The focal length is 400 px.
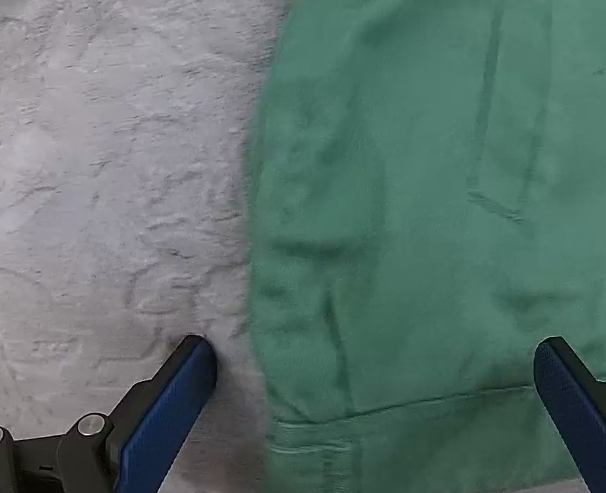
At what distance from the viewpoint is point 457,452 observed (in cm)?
10.3

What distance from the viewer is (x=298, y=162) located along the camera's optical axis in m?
0.10

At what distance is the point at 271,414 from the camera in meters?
0.09

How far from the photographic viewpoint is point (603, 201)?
12.1cm

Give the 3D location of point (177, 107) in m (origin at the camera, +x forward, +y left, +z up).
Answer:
(0.114, 0.040, 0.041)

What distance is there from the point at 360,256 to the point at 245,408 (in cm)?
5.8

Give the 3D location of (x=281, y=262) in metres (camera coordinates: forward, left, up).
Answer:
(0.097, 0.005, -0.004)

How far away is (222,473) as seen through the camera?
0.379 ft

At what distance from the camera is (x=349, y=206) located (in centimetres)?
10.2

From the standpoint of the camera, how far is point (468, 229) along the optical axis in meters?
0.11

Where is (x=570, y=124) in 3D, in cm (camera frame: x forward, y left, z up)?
(12.0, -9.7, 4.5)

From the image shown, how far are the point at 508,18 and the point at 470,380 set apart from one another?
12.7cm

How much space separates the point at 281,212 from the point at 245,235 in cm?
2.1

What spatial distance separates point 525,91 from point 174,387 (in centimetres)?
14.0

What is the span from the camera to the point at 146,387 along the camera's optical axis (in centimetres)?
8.8

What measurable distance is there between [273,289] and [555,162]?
4.08 inches

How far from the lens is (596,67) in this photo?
12.4 cm

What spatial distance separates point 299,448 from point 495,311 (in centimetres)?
6.7
